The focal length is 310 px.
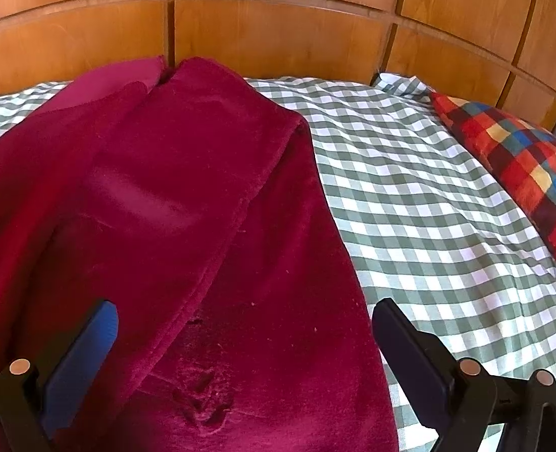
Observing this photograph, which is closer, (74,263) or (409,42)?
(74,263)

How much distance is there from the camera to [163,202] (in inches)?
7.04

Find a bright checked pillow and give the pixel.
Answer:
(549, 191)

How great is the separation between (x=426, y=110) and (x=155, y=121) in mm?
430

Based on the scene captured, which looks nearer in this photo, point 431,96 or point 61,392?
point 61,392

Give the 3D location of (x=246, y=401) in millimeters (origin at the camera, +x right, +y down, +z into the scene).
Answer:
(-13, 79, 123)

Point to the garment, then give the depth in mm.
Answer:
[155, 262], 151 mm

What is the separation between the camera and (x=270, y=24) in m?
0.442

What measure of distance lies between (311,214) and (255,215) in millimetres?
45

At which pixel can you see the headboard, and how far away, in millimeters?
(271,24), 442 millimeters

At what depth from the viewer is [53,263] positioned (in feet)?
0.439

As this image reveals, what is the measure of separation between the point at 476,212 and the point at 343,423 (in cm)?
30.1

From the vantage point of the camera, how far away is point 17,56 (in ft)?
1.169

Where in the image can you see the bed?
(422, 191)

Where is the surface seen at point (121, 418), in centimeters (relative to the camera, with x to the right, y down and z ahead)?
(-6.3, 8.2, 10.0)

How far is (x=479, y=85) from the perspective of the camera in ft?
1.867

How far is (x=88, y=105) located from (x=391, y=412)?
341mm

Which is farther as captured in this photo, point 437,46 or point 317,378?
point 437,46

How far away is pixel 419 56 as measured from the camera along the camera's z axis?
0.513 metres

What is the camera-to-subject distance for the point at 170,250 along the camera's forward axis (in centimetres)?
15.8

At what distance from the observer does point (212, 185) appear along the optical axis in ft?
0.681
